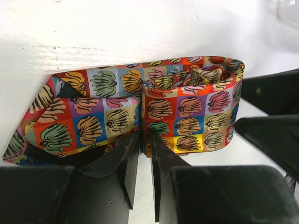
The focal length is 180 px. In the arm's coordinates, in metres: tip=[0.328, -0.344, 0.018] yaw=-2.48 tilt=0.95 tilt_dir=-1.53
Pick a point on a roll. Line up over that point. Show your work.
Roll: pixel (187, 112)
Going straight down, the gripper lands at: (143, 134)
Offset right in the picture ≈ 0.019 m
Offset up in the picture ≈ 0.019 m
Picture right, in the arm's axes = (cos(yaw), sin(yaw)) = (cos(-2.48), sin(-2.48)) = (-0.789, -0.614)
Picture up, in the arm's axes = (-sin(yaw), cos(yaw)) = (0.614, -0.789)
Move = offset right · picture right + offset up · picture up = 0.019 · (-0.789, -0.614) + 0.019 · (0.614, -0.789) = (-0.003, -0.027) m
Target = tip + move = (0.328, -0.344) + (-0.003, -0.027) = (0.325, -0.371) m
Distance to move = √((-0.003)² + (-0.027)²) = 0.027 m
Already lined up (within 0.02 m)? 0.027 ≥ 0.02, so no
